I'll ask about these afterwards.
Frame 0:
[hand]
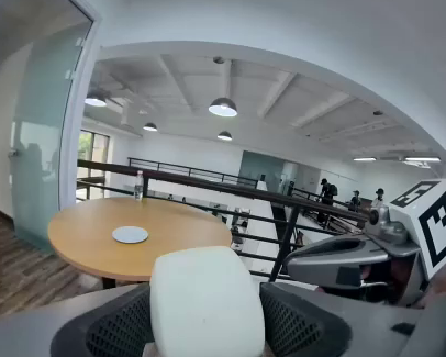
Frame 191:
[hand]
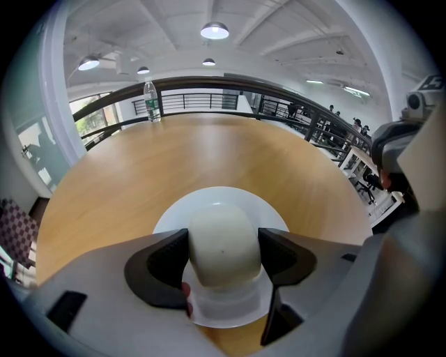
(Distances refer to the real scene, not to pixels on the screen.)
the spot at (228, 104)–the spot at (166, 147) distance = 6.39 m
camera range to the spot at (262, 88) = 0.54 m
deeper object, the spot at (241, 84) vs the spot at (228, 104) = the spot at (228, 104)
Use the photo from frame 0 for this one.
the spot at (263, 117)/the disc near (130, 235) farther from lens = the spot at (263, 117)
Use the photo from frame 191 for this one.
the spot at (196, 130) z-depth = 0.35 m
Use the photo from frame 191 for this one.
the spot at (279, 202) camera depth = 0.15 m
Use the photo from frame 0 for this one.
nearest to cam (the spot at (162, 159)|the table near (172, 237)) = the table near (172, 237)
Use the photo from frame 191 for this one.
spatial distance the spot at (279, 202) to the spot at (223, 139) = 0.23 m
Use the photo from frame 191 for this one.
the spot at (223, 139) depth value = 0.30 m
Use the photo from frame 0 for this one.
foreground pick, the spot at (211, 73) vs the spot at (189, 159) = the spot at (211, 73)
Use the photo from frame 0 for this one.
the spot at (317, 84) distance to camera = 3.86 m
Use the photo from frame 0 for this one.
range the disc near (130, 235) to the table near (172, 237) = 0.19 m
